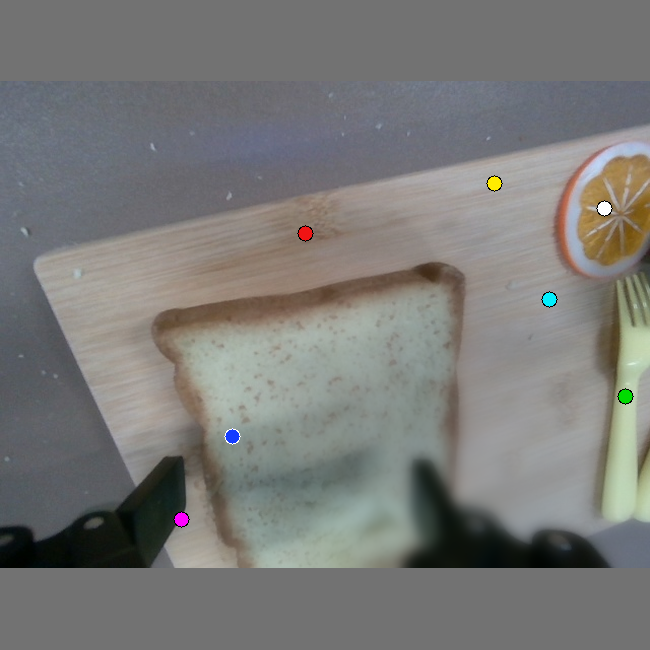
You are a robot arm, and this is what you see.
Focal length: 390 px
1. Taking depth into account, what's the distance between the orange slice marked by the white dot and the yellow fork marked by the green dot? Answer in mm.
~106 mm
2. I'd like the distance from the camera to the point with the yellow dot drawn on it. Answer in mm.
~161 mm
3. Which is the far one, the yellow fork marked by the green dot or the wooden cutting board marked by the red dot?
the yellow fork
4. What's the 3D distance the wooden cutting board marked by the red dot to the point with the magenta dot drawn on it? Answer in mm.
~137 mm
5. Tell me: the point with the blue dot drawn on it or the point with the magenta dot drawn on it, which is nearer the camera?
the point with the blue dot drawn on it
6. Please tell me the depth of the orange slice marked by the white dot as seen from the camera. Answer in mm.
~172 mm
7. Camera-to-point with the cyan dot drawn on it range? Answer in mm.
~185 mm
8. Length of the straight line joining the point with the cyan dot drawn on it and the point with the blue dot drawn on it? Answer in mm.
~156 mm
